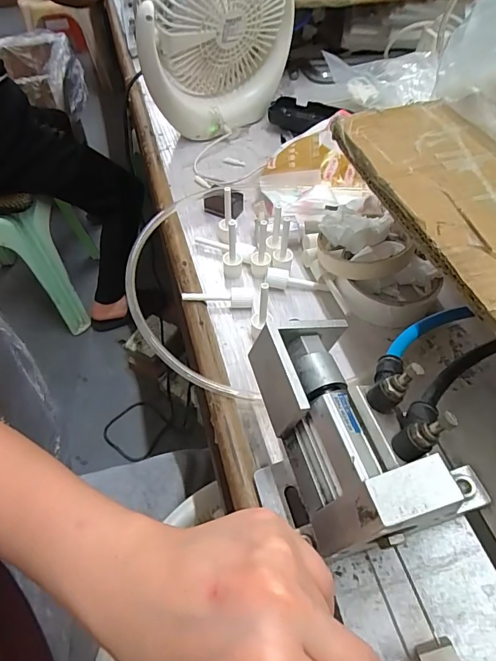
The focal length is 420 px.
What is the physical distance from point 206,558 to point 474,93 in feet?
1.157

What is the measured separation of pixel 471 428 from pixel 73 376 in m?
1.066

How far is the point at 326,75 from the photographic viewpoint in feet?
2.078

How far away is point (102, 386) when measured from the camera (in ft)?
3.703

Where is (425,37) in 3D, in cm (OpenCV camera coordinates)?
(24.2, -40.4, 56.5)

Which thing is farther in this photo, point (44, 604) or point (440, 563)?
point (44, 604)

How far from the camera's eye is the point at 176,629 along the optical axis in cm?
16.5

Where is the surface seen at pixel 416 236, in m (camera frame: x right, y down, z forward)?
(0.101, -0.059, 0.259)

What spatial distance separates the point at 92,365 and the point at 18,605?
868mm

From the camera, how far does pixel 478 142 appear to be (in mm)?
300

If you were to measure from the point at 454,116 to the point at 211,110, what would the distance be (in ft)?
1.031

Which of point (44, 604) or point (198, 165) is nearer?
point (44, 604)

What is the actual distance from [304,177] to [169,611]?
15.88 inches

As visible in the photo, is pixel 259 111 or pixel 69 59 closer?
pixel 259 111

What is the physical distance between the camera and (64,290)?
1.101 metres

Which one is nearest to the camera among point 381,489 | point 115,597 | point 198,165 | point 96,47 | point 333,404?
point 115,597

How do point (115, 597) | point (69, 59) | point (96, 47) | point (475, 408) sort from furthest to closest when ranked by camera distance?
point (96, 47), point (69, 59), point (475, 408), point (115, 597)

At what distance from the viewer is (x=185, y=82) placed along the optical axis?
1.627 ft

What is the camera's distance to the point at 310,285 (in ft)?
1.310

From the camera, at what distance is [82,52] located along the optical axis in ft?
6.480

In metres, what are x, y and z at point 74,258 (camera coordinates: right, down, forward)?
(-0.587, -0.246, 1.362)

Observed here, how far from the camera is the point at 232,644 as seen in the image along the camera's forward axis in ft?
0.499

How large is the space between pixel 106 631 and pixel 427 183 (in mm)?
292
